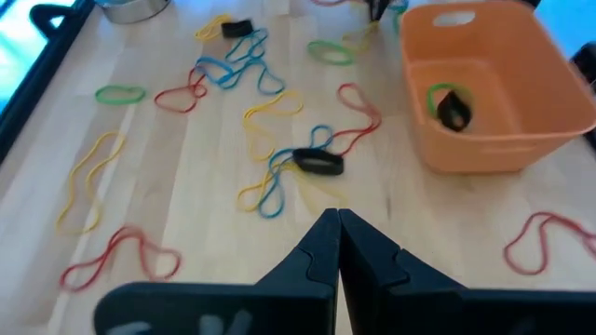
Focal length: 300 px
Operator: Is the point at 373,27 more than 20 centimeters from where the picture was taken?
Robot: yes
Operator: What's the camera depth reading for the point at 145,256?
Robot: Around 31 centimeters.
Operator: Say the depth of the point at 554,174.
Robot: About 32 centimeters.
